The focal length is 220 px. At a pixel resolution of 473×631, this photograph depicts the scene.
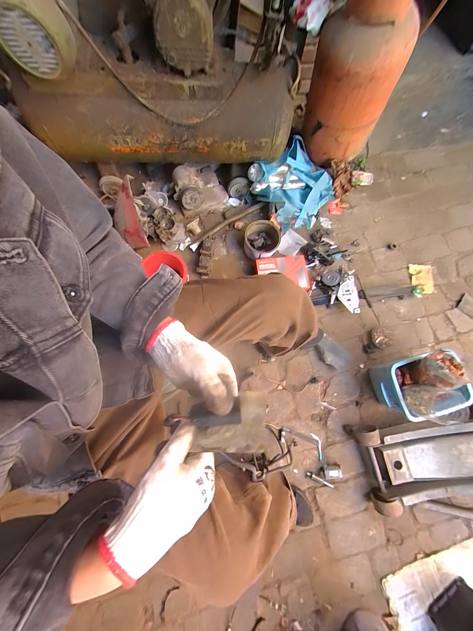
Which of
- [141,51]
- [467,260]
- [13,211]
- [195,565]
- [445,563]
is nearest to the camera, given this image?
[13,211]

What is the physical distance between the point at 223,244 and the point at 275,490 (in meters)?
0.92

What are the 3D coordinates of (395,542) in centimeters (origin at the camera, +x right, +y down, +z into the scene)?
(54.4, 77.6, 74.8)

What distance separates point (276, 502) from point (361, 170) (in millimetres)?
1485

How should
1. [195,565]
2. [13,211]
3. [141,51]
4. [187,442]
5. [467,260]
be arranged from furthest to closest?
[467,260] → [141,51] → [195,565] → [187,442] → [13,211]

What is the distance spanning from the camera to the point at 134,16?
555 mm

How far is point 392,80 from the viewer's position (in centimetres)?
81.9

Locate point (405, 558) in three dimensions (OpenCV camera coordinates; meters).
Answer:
(0.566, 0.814, 0.733)

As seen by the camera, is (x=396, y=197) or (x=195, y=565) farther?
(x=396, y=197)

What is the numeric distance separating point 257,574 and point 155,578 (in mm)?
595

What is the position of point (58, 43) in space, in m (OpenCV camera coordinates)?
(-0.419, -0.639, 0.514)

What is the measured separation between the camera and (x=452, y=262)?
1.02 meters

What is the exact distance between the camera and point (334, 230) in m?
1.06

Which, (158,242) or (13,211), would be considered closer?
(13,211)

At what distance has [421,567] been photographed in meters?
0.72

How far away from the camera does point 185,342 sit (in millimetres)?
279

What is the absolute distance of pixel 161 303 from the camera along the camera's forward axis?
0.31 meters

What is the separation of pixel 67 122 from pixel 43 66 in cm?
17.0

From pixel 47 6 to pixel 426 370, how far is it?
1.35 metres

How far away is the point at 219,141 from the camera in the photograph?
781mm

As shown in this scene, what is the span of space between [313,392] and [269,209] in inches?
31.84

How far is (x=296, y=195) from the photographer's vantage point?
1.04m

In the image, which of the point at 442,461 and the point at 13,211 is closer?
the point at 13,211
